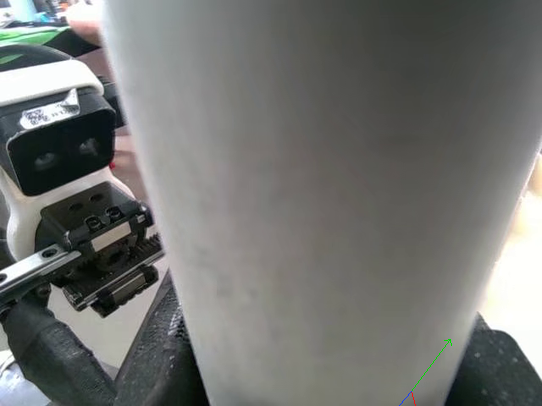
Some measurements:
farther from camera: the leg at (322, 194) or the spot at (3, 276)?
The spot at (3, 276)
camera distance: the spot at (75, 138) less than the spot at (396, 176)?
No
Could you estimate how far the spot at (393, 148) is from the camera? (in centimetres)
Around 4.3cm
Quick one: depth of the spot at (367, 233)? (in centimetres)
Around 4.8cm
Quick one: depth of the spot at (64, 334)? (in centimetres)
Around 12.1cm
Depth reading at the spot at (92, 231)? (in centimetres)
Around 14.2cm
